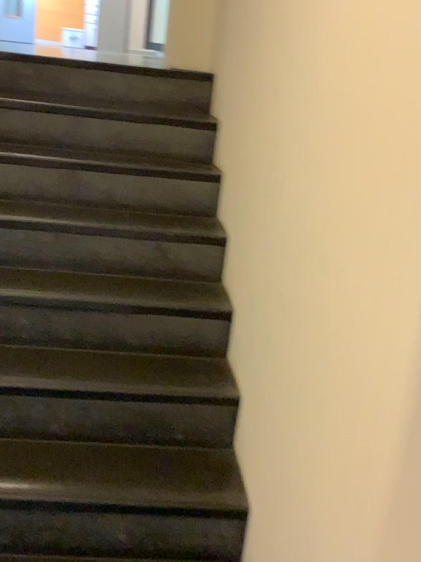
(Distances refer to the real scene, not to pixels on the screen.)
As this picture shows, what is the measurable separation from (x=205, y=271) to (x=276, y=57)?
83 centimetres

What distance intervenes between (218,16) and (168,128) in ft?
1.79

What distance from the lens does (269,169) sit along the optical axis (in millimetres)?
1835

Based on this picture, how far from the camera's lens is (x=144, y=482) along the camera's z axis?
188 centimetres

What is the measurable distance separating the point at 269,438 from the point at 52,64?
2.07 meters

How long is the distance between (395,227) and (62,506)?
1169mm

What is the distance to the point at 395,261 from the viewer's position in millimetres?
1040

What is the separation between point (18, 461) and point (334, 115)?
1205 millimetres

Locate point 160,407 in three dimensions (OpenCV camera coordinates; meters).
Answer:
(-0.14, 0.36, 2.03)

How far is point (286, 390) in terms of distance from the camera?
153cm

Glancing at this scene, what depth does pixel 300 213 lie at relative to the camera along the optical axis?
5.01ft

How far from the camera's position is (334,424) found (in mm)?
1235

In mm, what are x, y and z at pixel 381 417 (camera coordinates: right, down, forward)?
(241, 192, 1026)

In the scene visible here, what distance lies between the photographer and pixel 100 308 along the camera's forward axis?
7.30ft

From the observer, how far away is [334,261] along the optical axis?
1286mm

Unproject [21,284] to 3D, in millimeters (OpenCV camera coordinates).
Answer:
(-600, 13, 2265)

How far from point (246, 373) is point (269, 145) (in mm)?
603

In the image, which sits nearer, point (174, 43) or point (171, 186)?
point (171, 186)

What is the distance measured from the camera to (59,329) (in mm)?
2182
